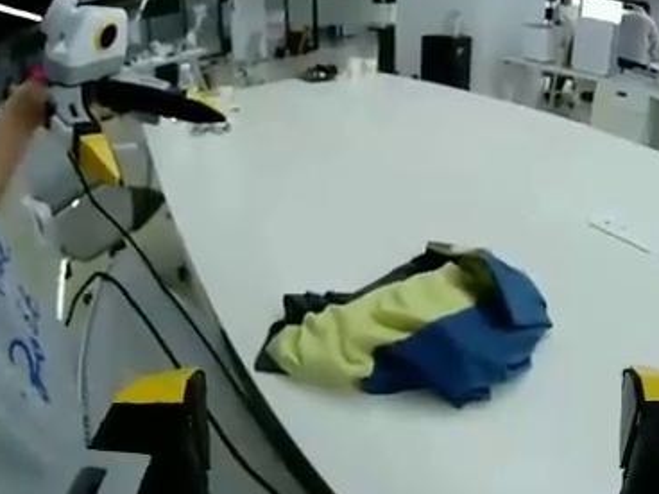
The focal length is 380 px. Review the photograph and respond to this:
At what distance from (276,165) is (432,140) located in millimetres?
393

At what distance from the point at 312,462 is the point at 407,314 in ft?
0.56

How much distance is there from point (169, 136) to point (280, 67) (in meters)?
5.02

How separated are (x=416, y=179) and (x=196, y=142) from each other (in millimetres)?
683

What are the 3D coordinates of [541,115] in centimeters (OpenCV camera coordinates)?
(69.4, -43.7, 106.1)

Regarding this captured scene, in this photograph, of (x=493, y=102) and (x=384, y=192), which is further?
(x=493, y=102)

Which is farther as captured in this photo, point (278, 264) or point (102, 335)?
point (278, 264)

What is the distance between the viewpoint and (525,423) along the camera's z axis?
11.61 inches

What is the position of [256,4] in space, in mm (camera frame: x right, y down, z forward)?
(-1491, -4116, 5581)

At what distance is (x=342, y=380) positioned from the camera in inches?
14.13

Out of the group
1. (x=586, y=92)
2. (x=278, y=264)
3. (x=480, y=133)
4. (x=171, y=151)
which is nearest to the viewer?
(x=278, y=264)

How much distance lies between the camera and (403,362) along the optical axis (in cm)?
33.6

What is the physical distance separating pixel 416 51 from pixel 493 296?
10.839ft

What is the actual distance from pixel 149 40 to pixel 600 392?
7325mm

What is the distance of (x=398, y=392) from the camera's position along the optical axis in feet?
1.16

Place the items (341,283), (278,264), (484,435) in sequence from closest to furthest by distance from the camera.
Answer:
1. (484,435)
2. (341,283)
3. (278,264)

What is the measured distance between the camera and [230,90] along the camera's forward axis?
1353mm

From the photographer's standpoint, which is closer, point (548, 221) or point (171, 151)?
point (548, 221)

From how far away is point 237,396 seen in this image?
14.83 inches

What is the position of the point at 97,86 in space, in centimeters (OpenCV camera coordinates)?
(-22.9, -13.8, 28.7)

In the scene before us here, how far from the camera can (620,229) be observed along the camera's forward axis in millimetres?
507

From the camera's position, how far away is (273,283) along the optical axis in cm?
51.4

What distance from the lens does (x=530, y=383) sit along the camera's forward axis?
32.9 centimetres
